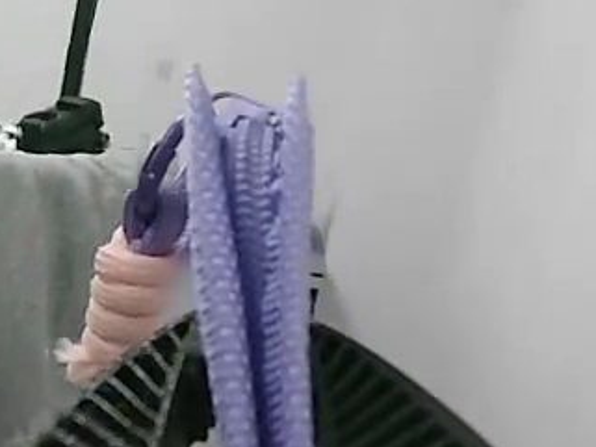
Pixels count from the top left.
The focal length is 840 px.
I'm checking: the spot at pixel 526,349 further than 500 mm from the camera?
Yes.
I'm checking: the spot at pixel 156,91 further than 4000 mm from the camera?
No.
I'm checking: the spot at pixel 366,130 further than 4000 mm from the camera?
No.
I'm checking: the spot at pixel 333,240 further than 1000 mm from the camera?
Yes.
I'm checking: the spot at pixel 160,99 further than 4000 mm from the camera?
No.
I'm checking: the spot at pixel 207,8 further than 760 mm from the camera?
Yes.
